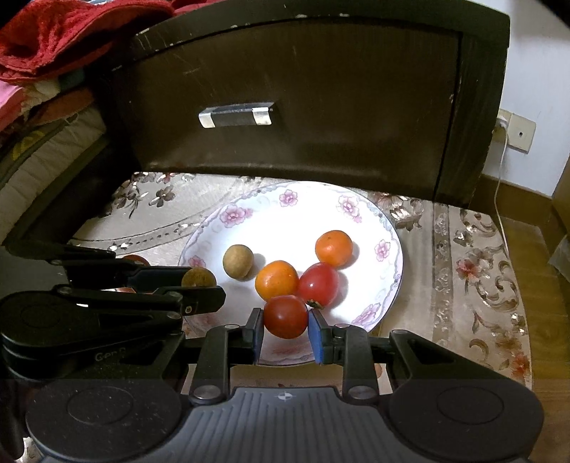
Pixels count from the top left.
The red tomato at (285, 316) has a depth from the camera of 13.0 centimeters.
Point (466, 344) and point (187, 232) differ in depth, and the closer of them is point (466, 344).
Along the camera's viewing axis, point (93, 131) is 32.6 centimeters out.
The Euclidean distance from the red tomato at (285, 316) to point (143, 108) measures 34.9 centimeters.
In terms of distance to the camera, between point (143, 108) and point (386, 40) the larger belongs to point (143, 108).
